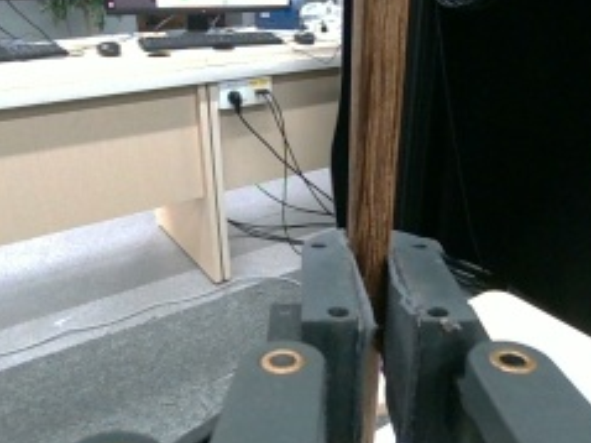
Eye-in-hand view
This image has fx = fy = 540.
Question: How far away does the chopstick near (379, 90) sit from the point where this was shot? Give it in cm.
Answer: approximately 8.5 cm

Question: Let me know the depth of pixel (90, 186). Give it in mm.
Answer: approximately 1493 mm

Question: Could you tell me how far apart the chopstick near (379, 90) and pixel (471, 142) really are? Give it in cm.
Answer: approximately 140.8 cm

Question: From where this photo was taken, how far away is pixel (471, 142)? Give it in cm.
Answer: approximately 140.5 cm

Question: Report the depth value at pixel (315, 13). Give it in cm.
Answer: approximately 196.4 cm

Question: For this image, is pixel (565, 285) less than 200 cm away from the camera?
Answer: yes

